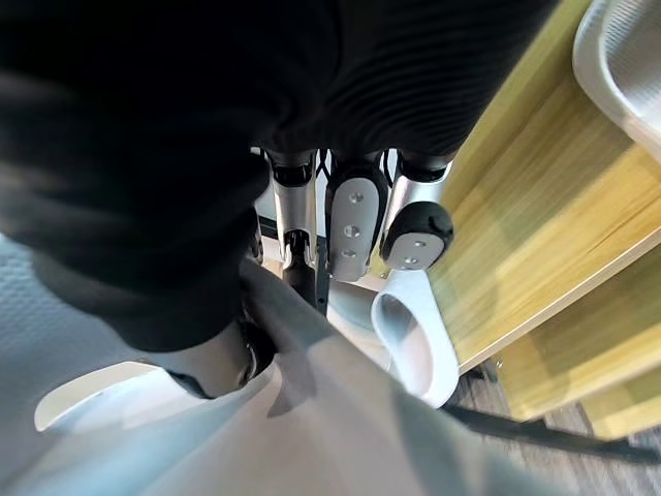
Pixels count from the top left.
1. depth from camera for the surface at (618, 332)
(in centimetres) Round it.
14
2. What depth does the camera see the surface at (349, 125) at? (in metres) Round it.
0.06
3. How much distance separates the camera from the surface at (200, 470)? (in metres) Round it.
0.07
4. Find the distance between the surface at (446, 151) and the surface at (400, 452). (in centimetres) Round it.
7
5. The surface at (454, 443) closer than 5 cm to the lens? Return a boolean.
false
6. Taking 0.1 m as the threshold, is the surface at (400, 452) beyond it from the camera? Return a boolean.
false
